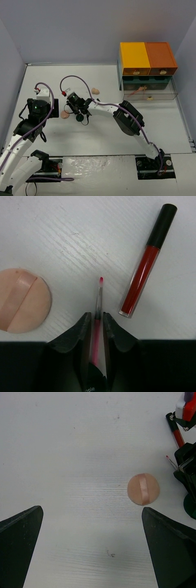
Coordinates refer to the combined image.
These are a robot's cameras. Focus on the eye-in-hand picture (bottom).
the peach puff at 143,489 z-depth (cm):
30.8
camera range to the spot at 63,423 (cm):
36.6
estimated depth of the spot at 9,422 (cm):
38.6
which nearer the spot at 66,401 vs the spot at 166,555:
spot at 166,555
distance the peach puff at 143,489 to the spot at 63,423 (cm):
22.1
